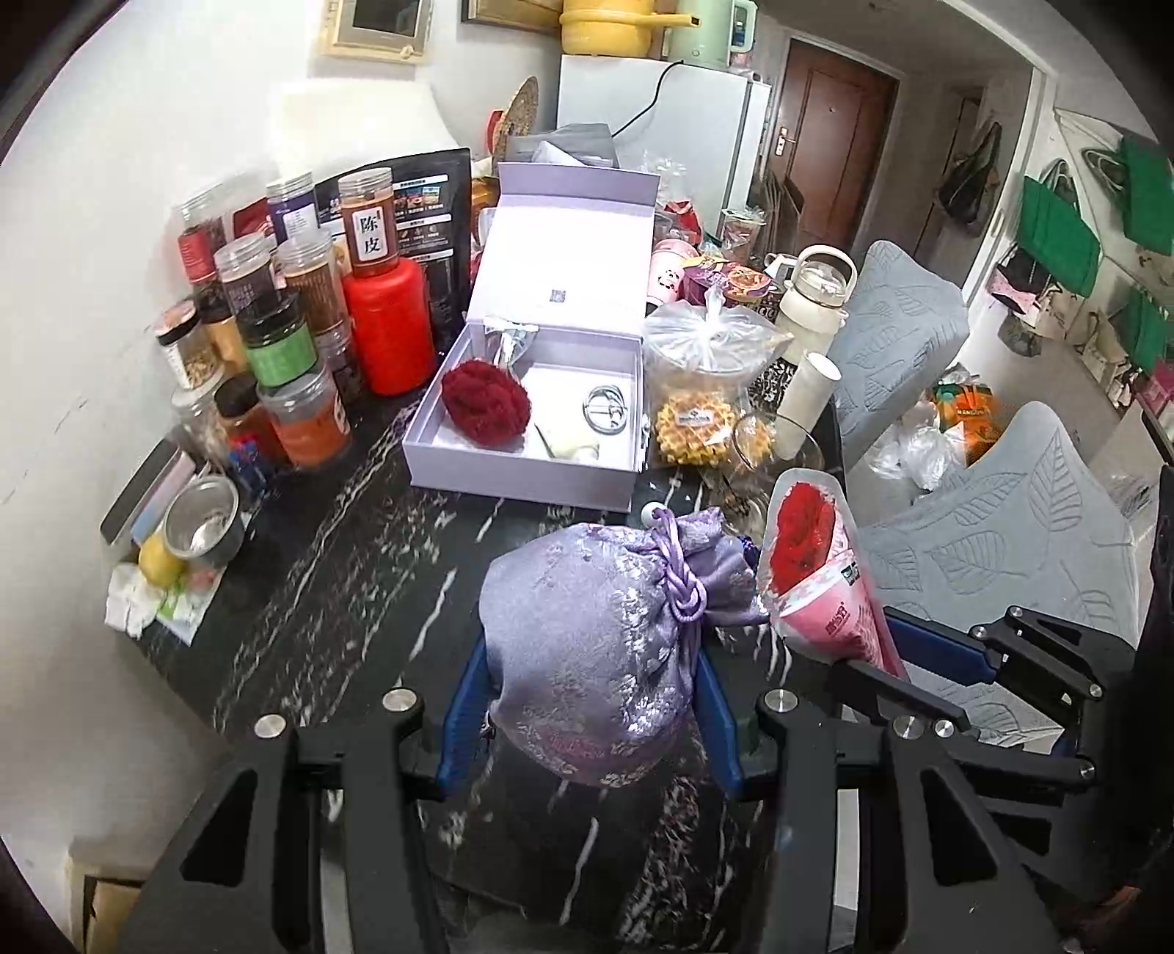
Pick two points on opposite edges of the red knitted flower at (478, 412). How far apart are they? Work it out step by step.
True span ≈ 8.1 cm
Opposite edges: (464, 436), (504, 370)
Apparent span = √((504 − 464)² + (436 − 370)²) = 77 px
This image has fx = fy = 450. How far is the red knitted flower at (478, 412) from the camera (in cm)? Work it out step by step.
Distance = focal length × true span ÷ apparent span = 450 × 8.1 ÷ 77 = 47.3 cm
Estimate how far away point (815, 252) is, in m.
0.50
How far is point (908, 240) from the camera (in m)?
2.12
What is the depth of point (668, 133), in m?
0.81
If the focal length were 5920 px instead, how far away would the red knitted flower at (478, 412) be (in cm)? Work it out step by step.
Distance = focal length × true span ÷ apparent span = 5920 × 8.1 ÷ 77 = 622.8 cm
